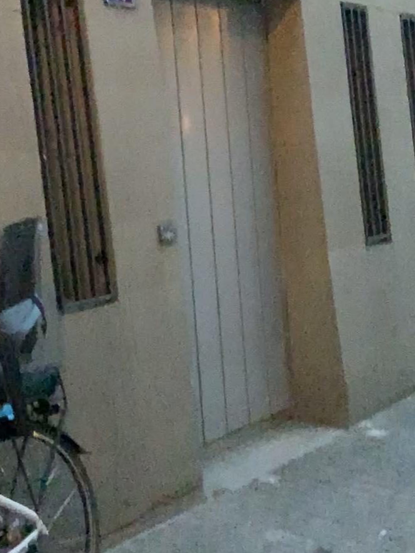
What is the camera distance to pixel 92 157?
405 cm

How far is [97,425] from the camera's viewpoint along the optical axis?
155 inches

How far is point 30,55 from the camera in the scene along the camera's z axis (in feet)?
12.4

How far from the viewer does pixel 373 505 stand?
414 centimetres

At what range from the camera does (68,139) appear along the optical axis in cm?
394

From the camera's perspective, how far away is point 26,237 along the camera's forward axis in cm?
349

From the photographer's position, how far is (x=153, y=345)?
414 cm
